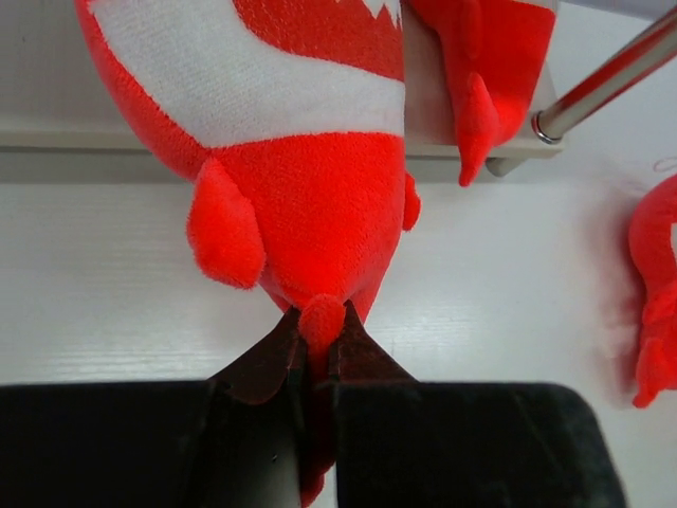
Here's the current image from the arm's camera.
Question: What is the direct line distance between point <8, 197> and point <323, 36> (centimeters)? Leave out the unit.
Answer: 25.2

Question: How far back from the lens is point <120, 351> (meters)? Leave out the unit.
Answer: 0.258

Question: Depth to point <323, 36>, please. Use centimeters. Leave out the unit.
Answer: 12.3

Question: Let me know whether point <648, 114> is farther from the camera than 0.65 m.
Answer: Nope

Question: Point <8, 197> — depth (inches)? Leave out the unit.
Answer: 10.3

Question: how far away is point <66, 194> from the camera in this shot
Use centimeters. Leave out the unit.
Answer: 27.3

